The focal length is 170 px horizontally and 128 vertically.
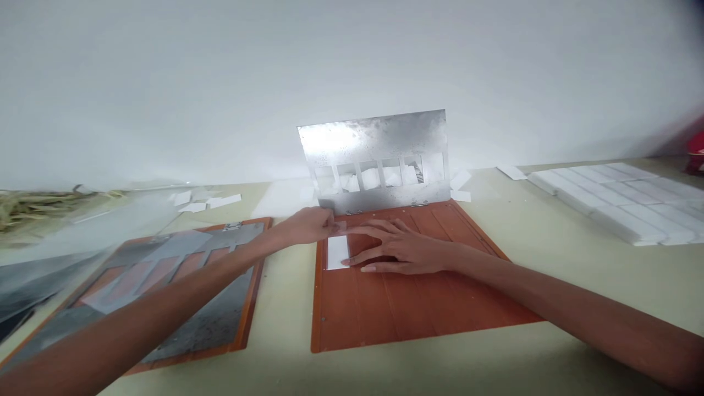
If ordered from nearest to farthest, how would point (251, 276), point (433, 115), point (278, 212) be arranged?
point (251, 276)
point (433, 115)
point (278, 212)

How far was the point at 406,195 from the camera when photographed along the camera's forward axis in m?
0.379

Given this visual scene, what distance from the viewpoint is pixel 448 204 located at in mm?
384

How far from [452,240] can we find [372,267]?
0.160 meters

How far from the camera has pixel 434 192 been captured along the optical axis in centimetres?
37.8

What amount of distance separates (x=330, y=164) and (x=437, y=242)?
0.266 metres

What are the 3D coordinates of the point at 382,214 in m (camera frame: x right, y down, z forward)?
(0.051, 0.053, 0.376)

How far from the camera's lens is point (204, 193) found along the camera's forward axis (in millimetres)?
521

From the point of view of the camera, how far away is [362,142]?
0.338m

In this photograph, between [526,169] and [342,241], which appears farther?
[526,169]

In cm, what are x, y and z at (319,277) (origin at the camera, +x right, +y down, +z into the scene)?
(-6.3, 17.2, 27.6)

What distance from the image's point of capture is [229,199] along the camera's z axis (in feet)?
1.614

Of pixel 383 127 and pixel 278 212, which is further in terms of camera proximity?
pixel 278 212

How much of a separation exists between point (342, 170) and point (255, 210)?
0.827 feet

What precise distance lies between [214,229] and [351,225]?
0.302 m

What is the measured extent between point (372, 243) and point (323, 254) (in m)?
0.092

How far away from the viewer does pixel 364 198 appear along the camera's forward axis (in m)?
0.380

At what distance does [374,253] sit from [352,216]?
129 millimetres

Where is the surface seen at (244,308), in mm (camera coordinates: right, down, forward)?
(-164, 213, 248)

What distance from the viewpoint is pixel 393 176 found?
1.286ft

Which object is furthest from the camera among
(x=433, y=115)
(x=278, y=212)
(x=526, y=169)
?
(x=526, y=169)

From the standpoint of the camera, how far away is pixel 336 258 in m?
0.300
